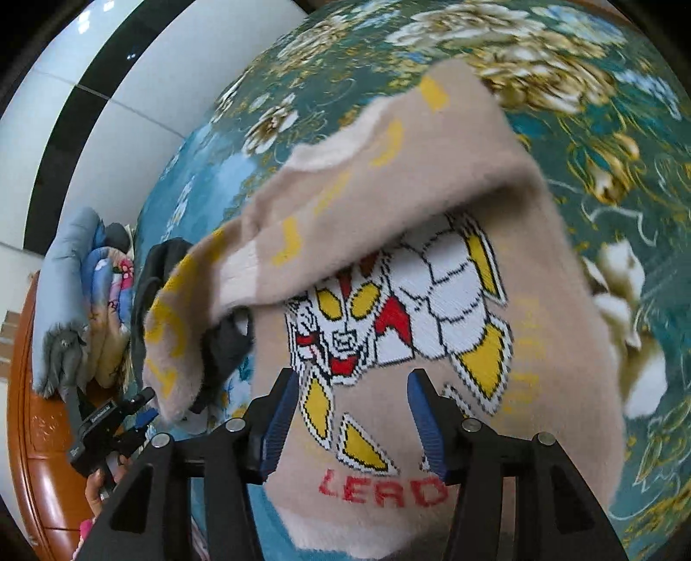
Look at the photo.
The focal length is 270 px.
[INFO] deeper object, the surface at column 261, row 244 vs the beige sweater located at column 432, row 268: The surface at column 261, row 244.
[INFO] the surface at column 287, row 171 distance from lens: 28.7 centimeters.
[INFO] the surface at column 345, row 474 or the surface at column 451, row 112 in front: The surface at column 451, row 112.
